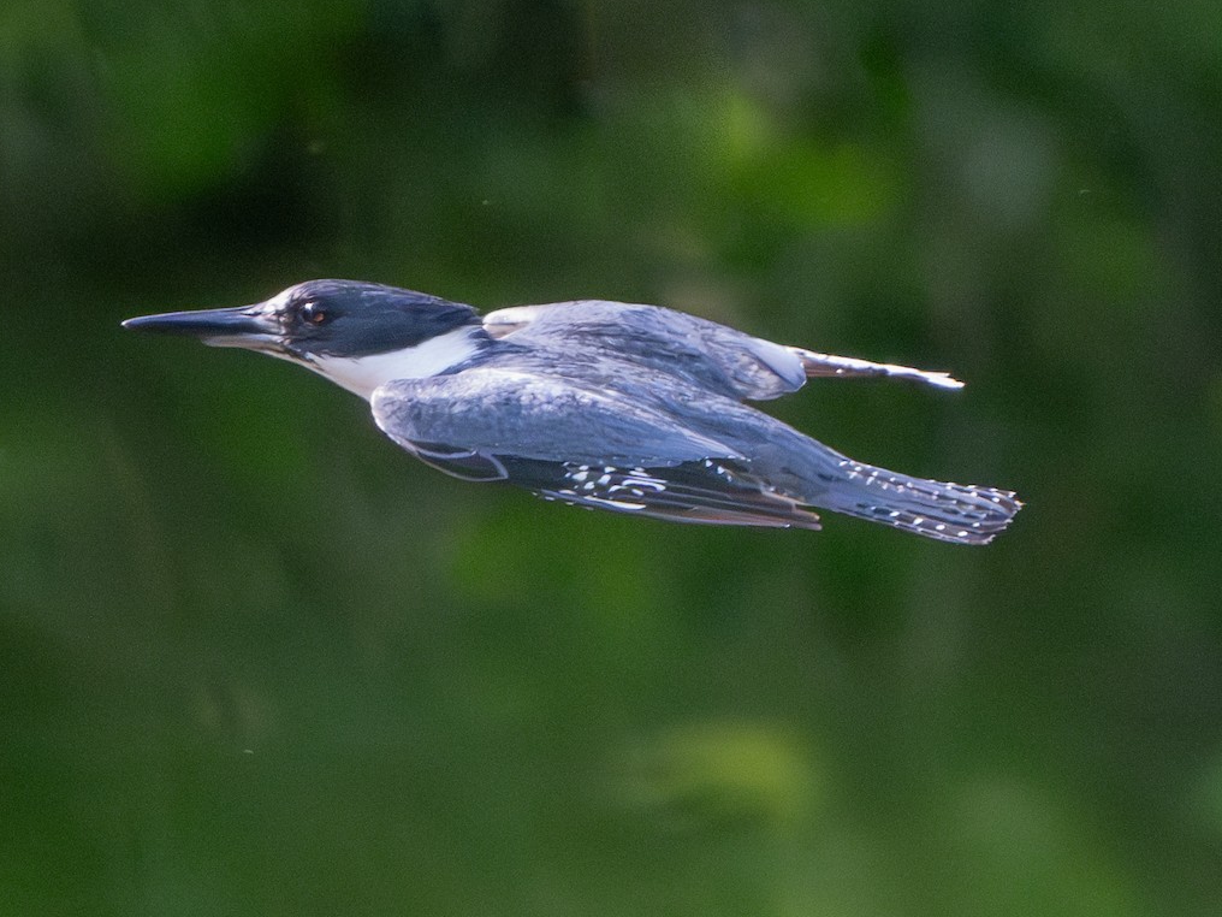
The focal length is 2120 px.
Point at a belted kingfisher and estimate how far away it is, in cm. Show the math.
Position in the image: (593, 402)
Edge pixels: (124, 323), (1019, 503)
Size in the image = sqrt((1019 - 124)**2 + (503 - 323)**2) = 913 px
True size ~ 31.5 cm
Distance from the camera = focal length * true size / size in the image = 2120 * 31.5 / 913 = 73.1 cm
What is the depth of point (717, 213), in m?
0.77
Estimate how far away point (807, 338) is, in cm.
77.6
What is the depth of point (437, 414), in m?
0.71
